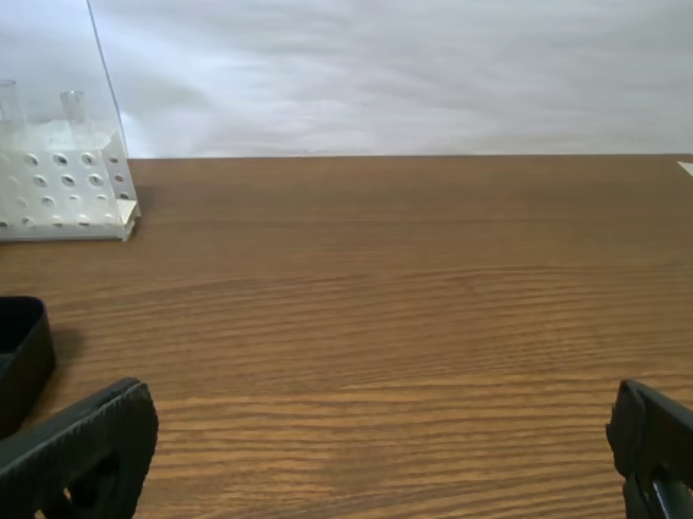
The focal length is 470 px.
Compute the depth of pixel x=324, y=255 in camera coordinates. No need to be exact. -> 435 mm
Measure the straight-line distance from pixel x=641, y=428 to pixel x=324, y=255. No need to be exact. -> 365 mm
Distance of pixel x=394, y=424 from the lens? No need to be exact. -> 285 mm
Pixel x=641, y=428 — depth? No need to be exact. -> 78 mm
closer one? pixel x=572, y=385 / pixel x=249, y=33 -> pixel x=572, y=385
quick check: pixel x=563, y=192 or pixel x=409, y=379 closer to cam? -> pixel x=409, y=379
